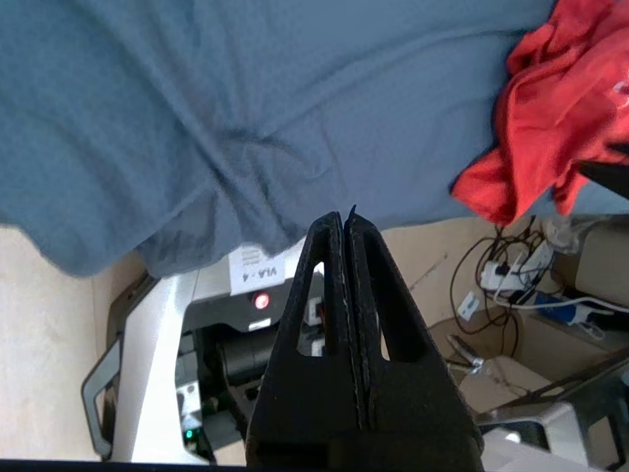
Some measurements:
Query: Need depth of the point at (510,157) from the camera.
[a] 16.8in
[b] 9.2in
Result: a
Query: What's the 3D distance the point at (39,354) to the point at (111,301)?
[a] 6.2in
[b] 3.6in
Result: a
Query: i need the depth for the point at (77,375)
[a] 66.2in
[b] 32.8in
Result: b
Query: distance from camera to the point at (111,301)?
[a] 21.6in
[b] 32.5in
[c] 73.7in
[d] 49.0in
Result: b
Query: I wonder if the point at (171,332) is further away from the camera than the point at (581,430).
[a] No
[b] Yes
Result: b
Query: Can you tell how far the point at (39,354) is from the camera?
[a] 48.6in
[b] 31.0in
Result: b
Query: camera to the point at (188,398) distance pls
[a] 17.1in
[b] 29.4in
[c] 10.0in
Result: b
